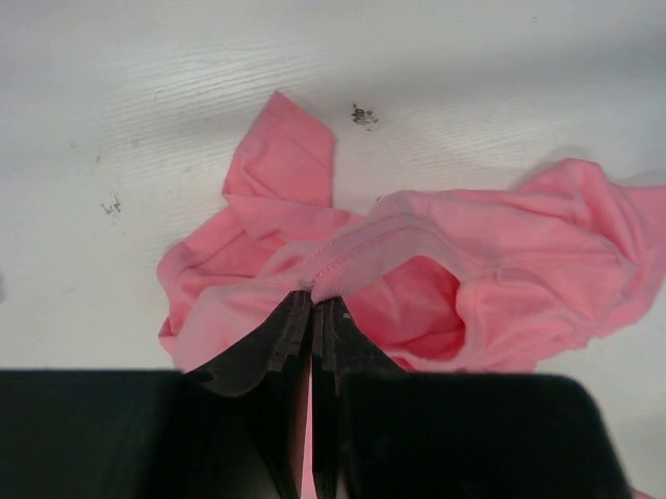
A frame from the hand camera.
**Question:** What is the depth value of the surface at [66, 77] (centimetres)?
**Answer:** 28.3 centimetres

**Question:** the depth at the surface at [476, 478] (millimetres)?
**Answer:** 29 millimetres

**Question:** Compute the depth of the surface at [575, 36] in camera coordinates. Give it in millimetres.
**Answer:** 293 millimetres

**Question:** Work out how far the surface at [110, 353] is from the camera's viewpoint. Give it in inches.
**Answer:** 12.7 inches

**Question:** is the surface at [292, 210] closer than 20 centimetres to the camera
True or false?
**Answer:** false

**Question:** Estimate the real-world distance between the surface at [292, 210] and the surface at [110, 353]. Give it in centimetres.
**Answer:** 18.8 centimetres

